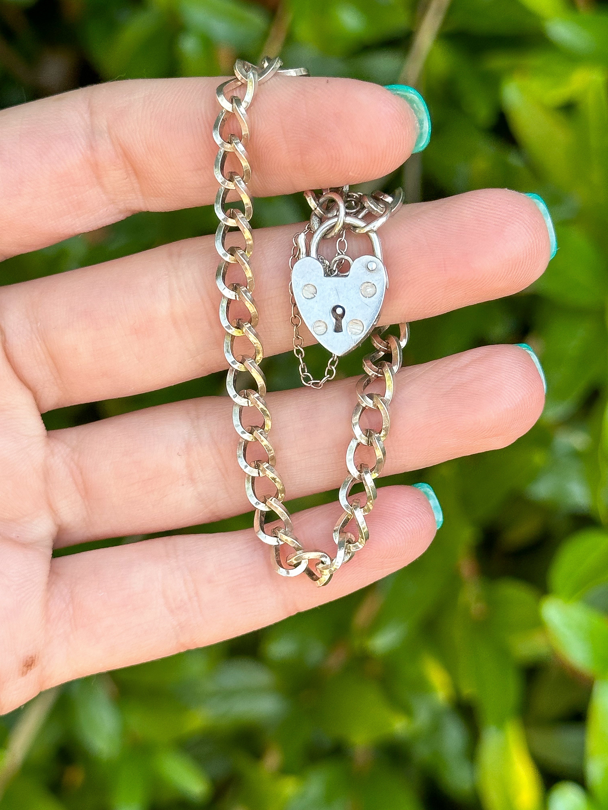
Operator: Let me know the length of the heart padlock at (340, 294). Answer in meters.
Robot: 0.019 meters, roughly.
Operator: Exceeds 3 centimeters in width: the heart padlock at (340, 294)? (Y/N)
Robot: N
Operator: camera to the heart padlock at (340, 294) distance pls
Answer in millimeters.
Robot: It's about 161 millimeters away.
